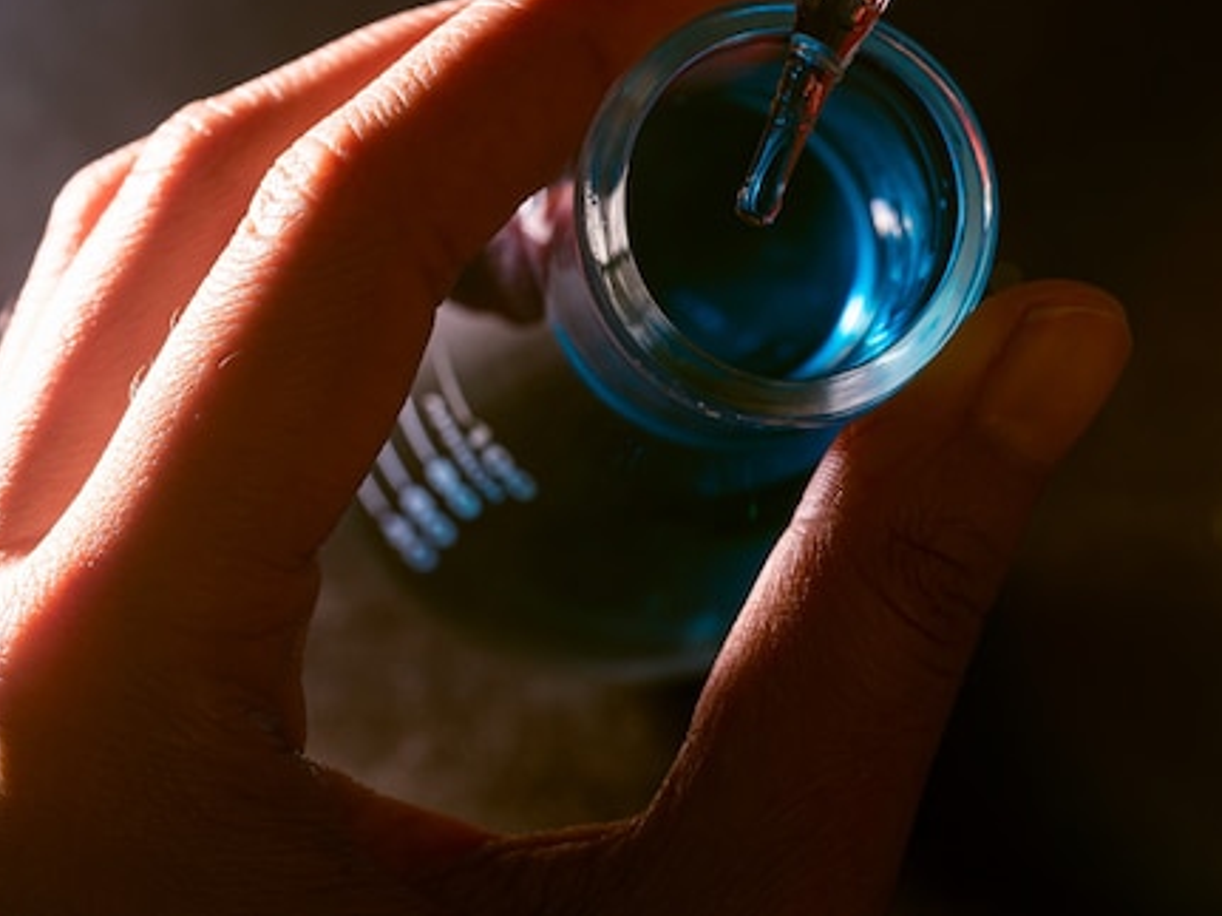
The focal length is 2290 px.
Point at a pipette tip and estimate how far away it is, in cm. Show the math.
Position in the image: (786, 129)
Edge pixels: (752, 225), (817, 41)
Apparent size = sqrt((817 - 752)^2 + (225 - 41)^2) = 195 px
True size: about 1.8 cm
Depth = focal length * true size / apparent size = 2290 * 1.8 / 195 = 21.1 cm
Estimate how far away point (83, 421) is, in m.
0.240
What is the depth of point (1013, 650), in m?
0.272
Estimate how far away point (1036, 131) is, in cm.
27.7
